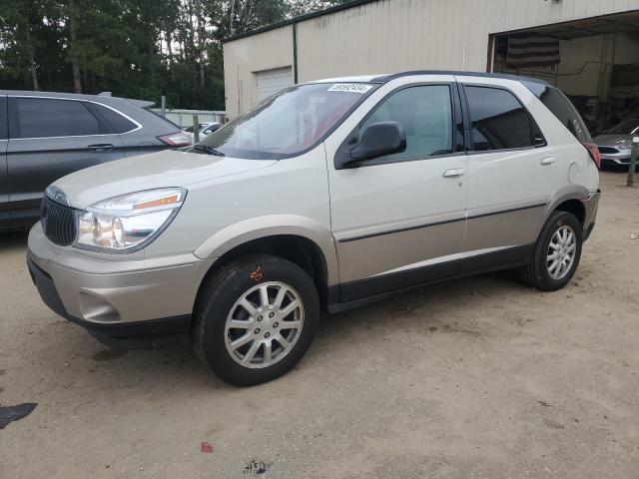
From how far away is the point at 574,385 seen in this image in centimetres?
311

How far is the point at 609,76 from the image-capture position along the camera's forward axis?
20766 millimetres

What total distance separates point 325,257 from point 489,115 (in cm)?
183

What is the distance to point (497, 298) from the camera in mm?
4535

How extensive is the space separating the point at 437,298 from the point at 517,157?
1322 mm

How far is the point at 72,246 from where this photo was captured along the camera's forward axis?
277 centimetres

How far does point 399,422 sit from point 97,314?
163 cm

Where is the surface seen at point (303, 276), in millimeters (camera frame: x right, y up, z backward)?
(-95, -217, -3066)

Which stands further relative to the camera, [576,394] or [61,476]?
[576,394]

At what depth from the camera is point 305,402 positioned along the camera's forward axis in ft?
9.59

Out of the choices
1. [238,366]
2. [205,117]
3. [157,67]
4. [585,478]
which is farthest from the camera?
[157,67]

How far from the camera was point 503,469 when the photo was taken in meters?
2.40

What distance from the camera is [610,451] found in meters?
2.53

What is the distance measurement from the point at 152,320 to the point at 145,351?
38.5 inches

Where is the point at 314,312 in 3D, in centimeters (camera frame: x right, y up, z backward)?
(-3, -44, -318)

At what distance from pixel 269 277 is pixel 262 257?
0.41 feet

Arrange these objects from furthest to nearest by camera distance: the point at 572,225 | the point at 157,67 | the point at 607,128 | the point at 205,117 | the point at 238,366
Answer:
the point at 157,67
the point at 205,117
the point at 607,128
the point at 572,225
the point at 238,366

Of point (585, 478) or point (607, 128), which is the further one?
point (607, 128)

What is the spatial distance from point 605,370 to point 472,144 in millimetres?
1734

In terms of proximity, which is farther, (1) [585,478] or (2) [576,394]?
(2) [576,394]

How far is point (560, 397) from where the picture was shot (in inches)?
117

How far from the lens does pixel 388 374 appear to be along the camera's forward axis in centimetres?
323

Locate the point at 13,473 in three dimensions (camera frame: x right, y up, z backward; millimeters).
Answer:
(-1365, -1044, -2365)
